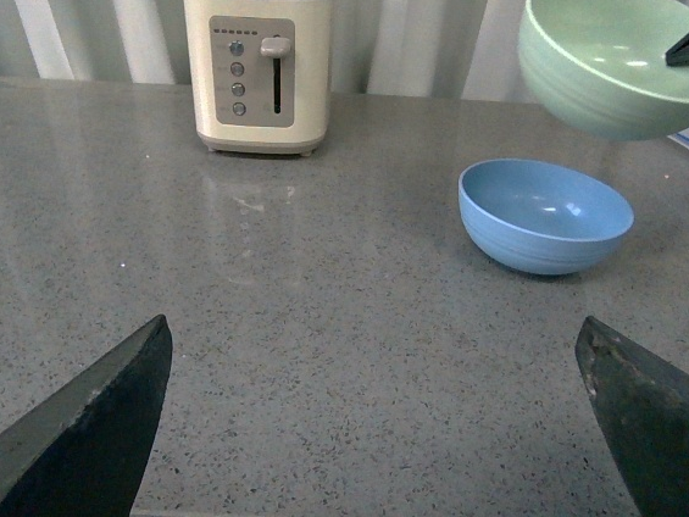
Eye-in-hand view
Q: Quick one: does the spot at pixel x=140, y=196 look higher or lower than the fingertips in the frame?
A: Higher
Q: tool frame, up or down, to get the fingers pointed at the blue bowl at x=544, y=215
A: Down
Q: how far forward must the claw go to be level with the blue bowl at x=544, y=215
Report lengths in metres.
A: 0.310 metres
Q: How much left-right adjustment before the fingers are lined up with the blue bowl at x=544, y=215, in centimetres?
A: Right 19.2 centimetres
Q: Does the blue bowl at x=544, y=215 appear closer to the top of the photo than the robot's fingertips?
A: Yes
